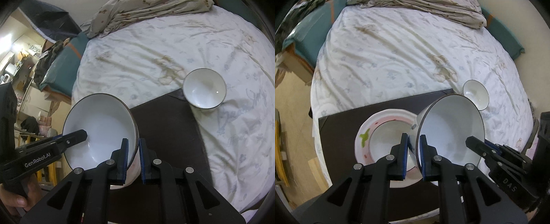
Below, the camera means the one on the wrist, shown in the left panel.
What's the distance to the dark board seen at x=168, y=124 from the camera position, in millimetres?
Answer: Close to 273 millimetres.
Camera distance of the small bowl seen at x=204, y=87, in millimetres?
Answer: Its depth is about 241 millimetres.
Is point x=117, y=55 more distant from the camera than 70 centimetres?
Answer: no
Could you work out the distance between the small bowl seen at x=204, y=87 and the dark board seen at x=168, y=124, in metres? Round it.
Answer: approx 0.15 metres
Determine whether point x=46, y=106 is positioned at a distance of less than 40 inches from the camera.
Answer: no
